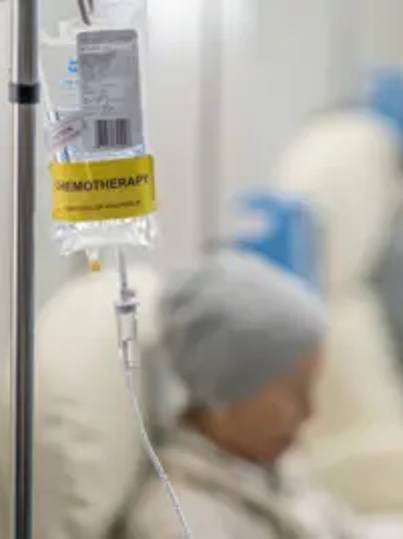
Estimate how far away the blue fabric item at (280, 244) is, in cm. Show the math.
Endpoints: (243, 194), (321, 290)
True span ≈ 16.7 cm
Span in the image = √((321 - 243)² + (290 - 194)²) = 124 px
Focal length ≈ 2770 px
Distance from the camera = focal length · true span / span in the image = 2770 · 16.7 / 124 = 373.1 cm
